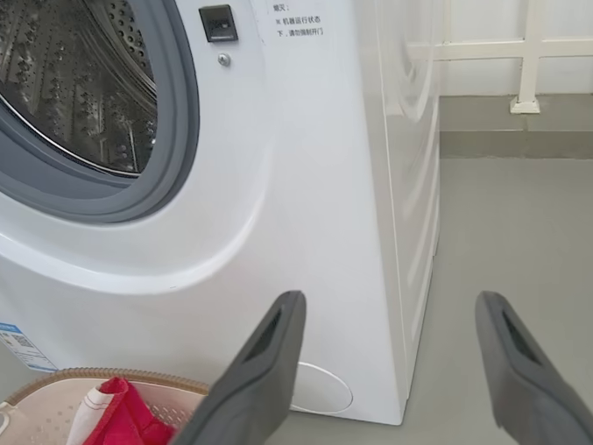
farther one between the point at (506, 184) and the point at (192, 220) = The point at (506, 184)
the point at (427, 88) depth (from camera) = 55 centimetres
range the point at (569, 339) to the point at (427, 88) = 41 centimetres
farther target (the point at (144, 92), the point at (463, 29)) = The point at (463, 29)
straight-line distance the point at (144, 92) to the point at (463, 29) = 78 centimetres
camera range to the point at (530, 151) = 99 centimetres
